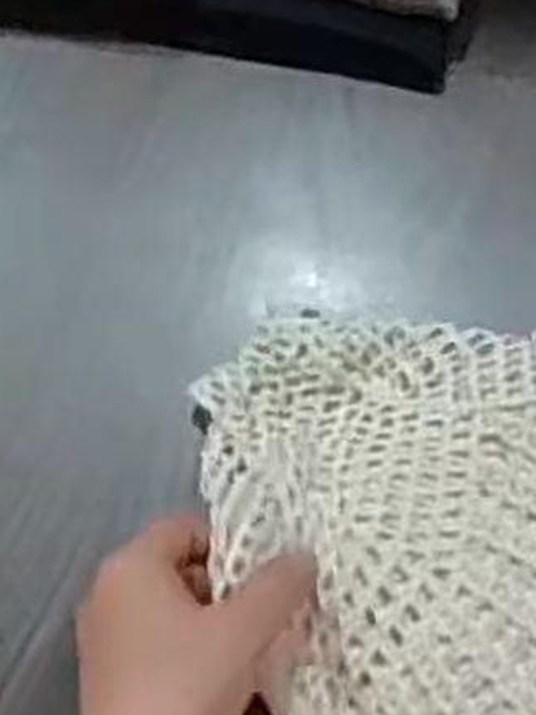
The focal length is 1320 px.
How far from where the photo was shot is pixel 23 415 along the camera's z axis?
2.158 ft

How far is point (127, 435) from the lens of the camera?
25.47 inches

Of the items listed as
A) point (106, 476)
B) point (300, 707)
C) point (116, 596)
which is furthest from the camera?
point (106, 476)

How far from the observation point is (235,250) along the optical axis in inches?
26.36

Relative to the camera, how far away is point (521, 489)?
0.58m

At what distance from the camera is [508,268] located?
26.13 inches

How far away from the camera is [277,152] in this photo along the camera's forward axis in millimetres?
687

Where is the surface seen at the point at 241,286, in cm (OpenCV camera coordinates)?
(-1.3, -3.6, 66.1)

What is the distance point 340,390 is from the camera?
24.80 inches

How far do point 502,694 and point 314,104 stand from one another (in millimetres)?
312

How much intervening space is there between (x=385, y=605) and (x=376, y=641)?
0.049ft

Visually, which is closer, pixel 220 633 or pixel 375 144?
pixel 220 633

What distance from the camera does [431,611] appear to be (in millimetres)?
566

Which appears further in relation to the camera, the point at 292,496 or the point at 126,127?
the point at 126,127

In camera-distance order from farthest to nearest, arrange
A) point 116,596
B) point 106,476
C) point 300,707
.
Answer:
point 106,476 > point 300,707 > point 116,596

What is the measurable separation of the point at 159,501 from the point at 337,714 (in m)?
0.13

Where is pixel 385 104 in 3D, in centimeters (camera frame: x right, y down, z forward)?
(6.2, -13.5, 69.5)

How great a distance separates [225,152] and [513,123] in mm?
156

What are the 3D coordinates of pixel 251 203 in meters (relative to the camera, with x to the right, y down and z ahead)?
(-0.009, -0.079, 0.678)

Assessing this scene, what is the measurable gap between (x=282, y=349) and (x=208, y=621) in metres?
0.16

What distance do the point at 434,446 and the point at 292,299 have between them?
0.363ft

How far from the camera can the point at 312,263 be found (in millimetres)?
664
